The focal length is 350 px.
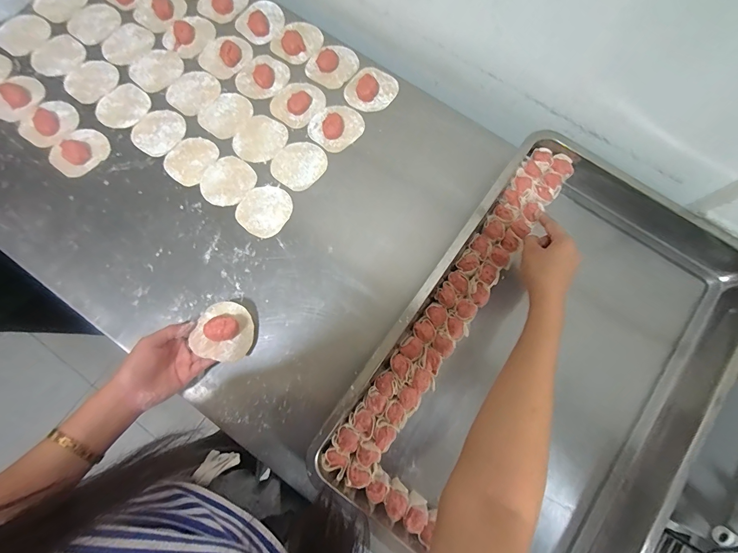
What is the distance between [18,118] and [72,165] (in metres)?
0.141

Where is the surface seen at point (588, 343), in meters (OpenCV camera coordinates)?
(0.327, 0.100, 0.526)

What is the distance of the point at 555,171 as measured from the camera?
531 mm

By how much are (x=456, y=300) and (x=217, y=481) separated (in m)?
0.363

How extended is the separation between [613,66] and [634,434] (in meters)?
0.502

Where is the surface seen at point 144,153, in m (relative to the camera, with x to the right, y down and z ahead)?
(-0.359, -0.197, 0.564)

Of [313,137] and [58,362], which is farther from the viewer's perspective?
[58,362]

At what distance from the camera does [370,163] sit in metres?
0.573

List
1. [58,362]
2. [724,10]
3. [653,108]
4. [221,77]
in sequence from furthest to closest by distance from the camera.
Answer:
[58,362], [221,77], [653,108], [724,10]

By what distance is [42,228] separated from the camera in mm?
550

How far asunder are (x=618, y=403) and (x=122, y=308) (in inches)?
28.48

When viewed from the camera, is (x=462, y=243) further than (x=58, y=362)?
No

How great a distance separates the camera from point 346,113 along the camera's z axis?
0.590 metres

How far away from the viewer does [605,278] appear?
0.673 metres

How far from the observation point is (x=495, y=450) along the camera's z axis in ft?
1.052

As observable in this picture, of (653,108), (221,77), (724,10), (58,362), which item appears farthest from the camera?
(58,362)

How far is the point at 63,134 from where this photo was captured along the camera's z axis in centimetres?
57.8

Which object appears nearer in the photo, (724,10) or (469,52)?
(724,10)

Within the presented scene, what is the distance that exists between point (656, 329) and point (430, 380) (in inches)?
14.99

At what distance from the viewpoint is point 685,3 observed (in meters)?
0.411

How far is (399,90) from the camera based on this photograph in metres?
0.600

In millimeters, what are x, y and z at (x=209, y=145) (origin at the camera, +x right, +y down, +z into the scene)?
(-262, -216, 580)

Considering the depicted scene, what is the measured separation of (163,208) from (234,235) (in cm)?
12.1
